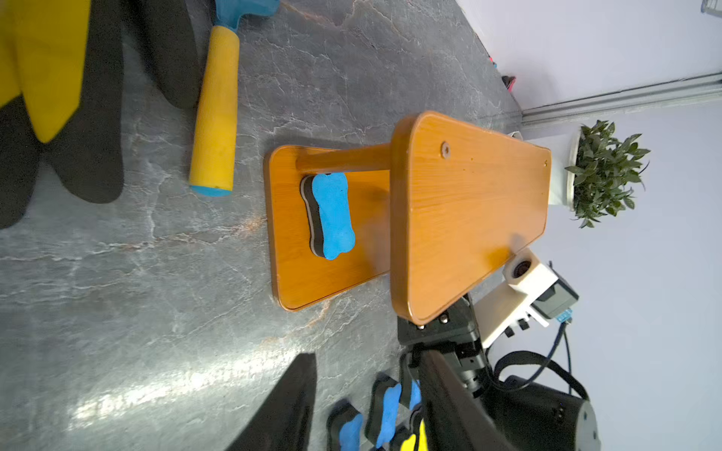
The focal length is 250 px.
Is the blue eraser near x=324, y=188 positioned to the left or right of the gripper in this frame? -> left
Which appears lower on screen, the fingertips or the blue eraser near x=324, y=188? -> The fingertips
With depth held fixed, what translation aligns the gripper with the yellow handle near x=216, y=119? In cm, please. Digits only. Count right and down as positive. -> -9.3, -7.0
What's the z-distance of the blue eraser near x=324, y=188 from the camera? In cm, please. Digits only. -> 21.5
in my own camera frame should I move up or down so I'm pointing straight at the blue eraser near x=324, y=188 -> up
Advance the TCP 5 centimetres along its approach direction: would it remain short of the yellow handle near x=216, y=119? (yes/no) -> Yes
